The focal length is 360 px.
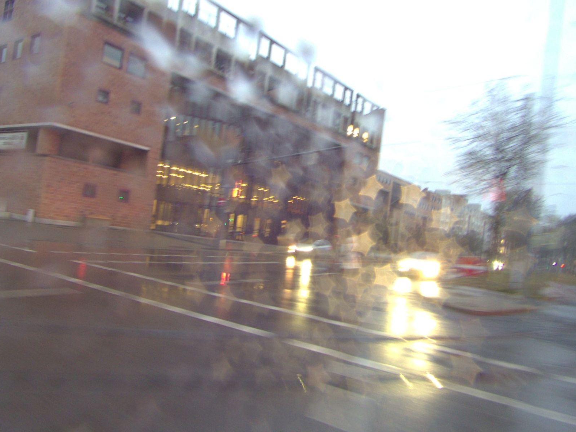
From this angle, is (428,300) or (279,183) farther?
(279,183)

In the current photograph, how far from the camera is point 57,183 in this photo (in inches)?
919

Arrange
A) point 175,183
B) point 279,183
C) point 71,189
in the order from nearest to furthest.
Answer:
point 71,189, point 175,183, point 279,183

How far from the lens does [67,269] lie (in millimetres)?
23759

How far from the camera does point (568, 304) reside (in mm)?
16971

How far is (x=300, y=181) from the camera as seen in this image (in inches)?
1399

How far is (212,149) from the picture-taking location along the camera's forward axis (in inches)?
1187

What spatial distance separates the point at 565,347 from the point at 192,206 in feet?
86.3

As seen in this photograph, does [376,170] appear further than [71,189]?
Yes

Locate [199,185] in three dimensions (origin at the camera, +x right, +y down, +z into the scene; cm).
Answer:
(-750, -248, 2972)

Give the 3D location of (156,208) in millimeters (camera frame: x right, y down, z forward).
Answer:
(-10924, -576, 28899)

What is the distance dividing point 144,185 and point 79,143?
20.2 ft

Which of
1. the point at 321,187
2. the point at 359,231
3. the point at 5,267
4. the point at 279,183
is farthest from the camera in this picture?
the point at 359,231

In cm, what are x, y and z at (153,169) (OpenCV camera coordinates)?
(-1077, -356, 2801)

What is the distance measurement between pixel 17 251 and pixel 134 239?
9252 millimetres

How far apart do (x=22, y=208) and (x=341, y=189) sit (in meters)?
33.5

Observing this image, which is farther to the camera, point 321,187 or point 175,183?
point 321,187

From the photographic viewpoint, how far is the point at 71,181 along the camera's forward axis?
23941 millimetres

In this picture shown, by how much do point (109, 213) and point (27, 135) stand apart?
778cm

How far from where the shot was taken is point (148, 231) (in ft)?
91.8

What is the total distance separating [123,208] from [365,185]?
3283cm

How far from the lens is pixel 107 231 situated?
80.2 feet

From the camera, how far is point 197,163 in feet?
97.6
